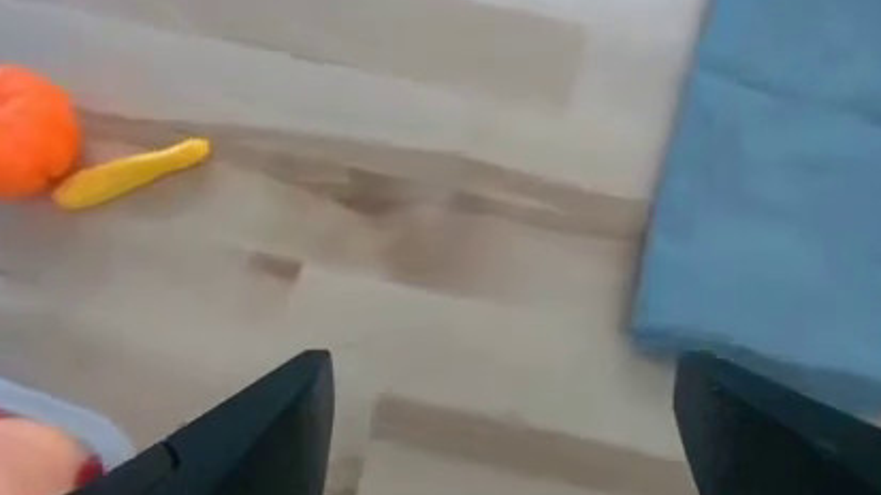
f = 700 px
When the blue-grey cloth seen at x=809, y=267 is dragged toward the photo's centre, which side of it leads, left or right?
A) left B) right
Answer: A
If the orange ball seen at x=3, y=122 slid sideways at a constant speed, which way, left or right, would get it out of the photo sooner?
A) left B) right
Answer: A
Would the orange ball be right of centre in a horizontally flipped copy of this image?
A) no B) yes
Answer: B
